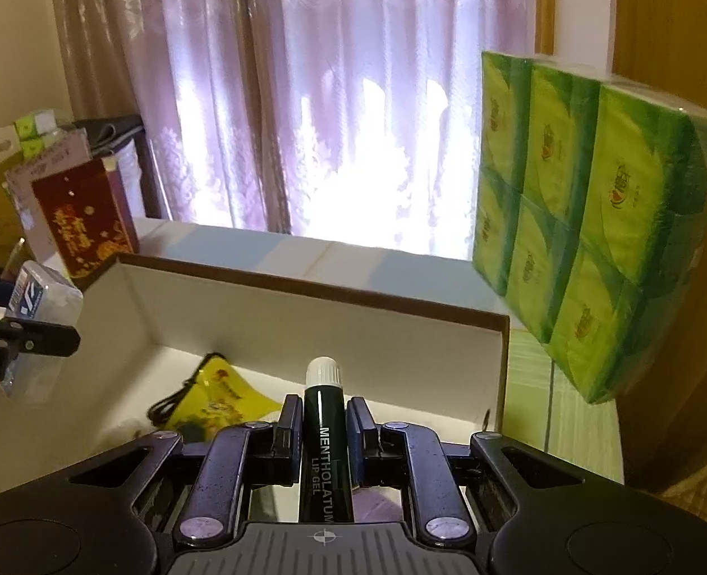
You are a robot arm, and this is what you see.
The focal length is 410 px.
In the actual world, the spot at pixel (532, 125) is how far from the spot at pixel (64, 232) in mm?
around 551 mm
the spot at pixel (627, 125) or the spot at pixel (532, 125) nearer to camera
the spot at pixel (627, 125)
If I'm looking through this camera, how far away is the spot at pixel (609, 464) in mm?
around 281 mm
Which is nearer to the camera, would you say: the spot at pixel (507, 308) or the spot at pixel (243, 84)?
the spot at pixel (507, 308)
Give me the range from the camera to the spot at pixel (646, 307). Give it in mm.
around 263 mm
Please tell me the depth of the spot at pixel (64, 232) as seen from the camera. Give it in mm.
around 449 mm
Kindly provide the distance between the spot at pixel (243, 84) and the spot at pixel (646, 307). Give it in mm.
around 1330 mm
